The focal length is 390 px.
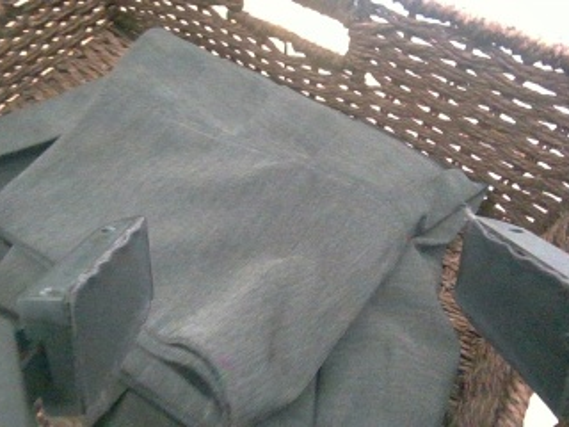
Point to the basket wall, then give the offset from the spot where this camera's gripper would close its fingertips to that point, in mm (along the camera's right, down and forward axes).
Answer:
[532, 114], offset (118, -55, 82)

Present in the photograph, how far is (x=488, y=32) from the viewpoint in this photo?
0.592 ft

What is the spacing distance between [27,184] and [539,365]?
23.4cm

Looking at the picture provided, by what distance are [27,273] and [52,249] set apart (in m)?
0.02

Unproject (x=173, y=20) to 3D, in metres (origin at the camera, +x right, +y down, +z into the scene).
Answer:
(-0.087, -0.152, 0.299)

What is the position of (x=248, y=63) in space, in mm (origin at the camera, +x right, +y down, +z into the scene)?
(-26, -108, 277)

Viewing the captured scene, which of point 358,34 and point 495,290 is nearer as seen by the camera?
point 495,290

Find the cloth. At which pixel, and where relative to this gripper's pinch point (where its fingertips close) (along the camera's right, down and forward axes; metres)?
(232,161), offset (-0.035, -0.037, 0.111)

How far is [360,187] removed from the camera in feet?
0.67

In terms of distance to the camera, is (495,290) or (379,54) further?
(379,54)

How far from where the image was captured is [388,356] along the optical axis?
179 millimetres

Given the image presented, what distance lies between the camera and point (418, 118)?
0.23m

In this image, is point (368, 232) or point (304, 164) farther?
point (304, 164)

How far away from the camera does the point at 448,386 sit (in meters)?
0.18

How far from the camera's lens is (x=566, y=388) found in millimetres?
68

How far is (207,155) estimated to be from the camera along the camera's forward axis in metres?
0.23

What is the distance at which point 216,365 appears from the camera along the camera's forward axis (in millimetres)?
136

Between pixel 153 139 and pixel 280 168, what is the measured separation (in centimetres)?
8.0

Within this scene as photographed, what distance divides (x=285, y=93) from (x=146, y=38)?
0.10 meters
